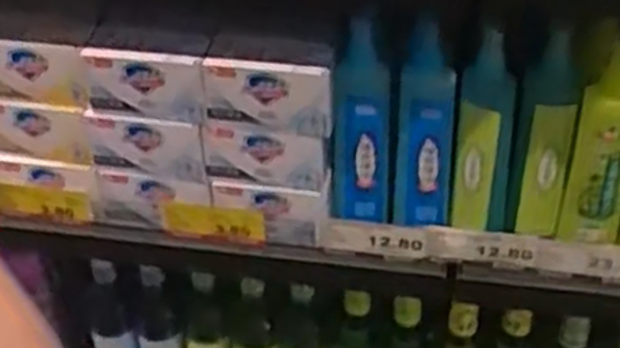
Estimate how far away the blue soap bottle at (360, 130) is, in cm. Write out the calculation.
Edges: (364, 14), (359, 220)
Actual size: about 16.9 cm
Size in the image = sqrt((364 - 359)^2 + (220 - 14)^2) = 206 px
Focal length: about 940 px
Distance from the camera = focal length * actual size / size in the image = 940 * 16.9 / 206 = 77.1 cm
